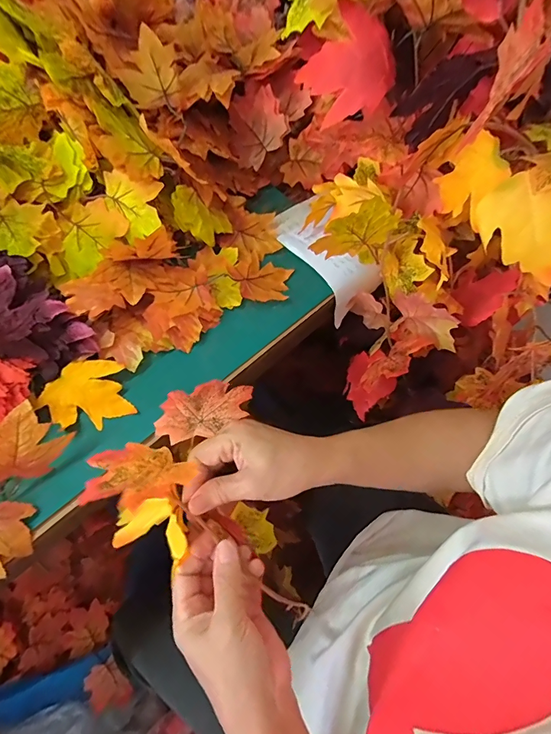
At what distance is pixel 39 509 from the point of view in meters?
0.365

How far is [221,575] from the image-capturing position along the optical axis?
28.9 centimetres

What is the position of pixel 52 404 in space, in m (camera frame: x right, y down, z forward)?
(-0.226, 0.038, 0.397)

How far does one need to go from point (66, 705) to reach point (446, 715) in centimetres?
74.1

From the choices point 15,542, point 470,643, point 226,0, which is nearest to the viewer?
point 470,643

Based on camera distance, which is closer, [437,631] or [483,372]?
[437,631]

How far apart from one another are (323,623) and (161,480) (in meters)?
0.243

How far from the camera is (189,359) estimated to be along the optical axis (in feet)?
1.457

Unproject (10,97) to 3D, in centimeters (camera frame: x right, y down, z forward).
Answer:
(-28.6, -29.0, 42.0)

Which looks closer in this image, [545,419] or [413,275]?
[545,419]

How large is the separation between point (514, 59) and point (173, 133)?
0.346m

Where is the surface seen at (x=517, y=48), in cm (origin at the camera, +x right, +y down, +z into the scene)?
(16.0, -21.0, 25.8)

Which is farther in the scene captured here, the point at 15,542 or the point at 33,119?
the point at 33,119

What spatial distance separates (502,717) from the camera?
0.200 metres

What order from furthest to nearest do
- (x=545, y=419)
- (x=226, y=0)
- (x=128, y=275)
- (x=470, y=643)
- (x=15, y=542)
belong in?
(x=226, y=0), (x=128, y=275), (x=15, y=542), (x=545, y=419), (x=470, y=643)

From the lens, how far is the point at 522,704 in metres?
0.197

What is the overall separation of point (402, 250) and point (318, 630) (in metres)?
0.425

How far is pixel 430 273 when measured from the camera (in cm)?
44.6

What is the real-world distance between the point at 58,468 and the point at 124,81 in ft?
1.433

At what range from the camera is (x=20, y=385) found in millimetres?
387

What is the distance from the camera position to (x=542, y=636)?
8.22 inches

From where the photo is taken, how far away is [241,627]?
274 millimetres

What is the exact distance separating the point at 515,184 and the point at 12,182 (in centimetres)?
51.2
